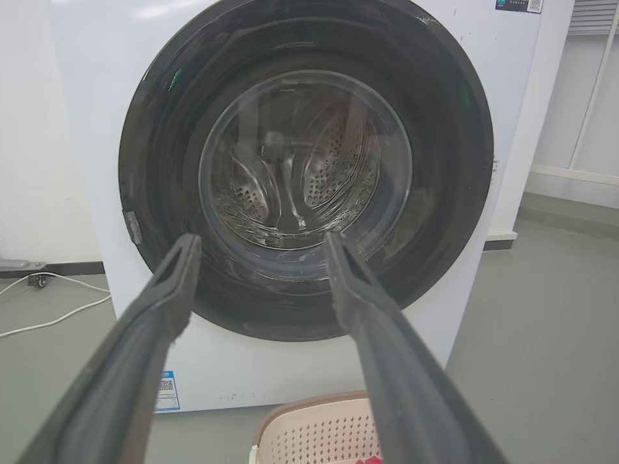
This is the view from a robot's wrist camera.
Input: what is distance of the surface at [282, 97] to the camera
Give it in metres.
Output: 0.41 m
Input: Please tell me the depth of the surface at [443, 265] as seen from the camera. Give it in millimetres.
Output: 508 mm
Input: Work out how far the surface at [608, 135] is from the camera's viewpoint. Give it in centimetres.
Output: 143 cm
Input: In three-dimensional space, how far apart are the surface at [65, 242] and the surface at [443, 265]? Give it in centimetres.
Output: 114 cm
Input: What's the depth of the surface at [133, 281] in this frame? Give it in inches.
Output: 18 in
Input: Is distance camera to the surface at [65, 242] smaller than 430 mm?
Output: no
